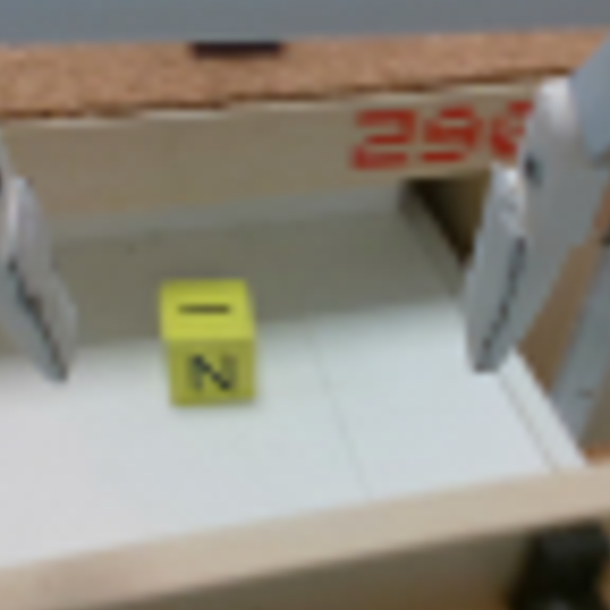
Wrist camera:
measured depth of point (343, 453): 33.2 centimeters
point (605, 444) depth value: 46.7 centimeters
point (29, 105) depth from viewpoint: 30.1 centimeters
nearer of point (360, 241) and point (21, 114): Point (21, 114)
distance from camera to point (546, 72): 34.1 centimeters
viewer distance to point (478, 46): 35.5 centimeters
